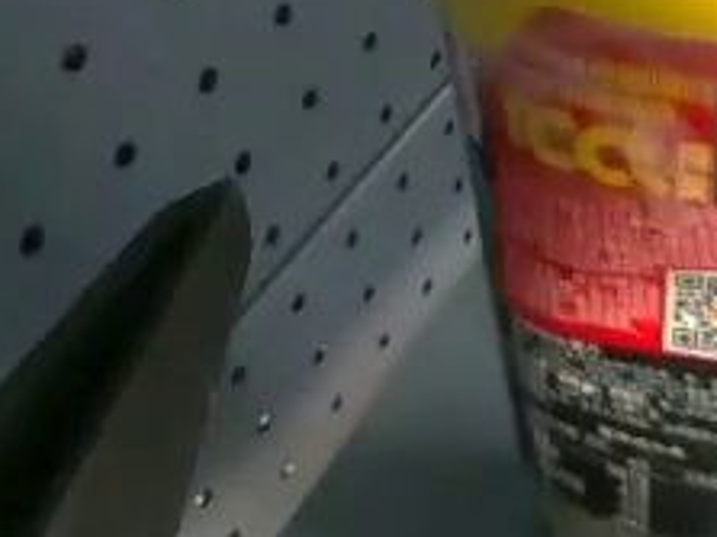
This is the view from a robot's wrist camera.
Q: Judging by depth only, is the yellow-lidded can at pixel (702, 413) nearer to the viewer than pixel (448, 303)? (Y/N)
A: Y
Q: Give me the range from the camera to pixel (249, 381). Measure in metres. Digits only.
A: 0.284
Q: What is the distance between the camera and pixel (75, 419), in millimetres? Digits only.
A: 98
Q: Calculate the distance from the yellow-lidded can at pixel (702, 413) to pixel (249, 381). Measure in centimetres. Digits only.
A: 16.6
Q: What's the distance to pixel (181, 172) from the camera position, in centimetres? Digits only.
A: 25.5
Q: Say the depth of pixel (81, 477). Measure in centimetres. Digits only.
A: 9.0
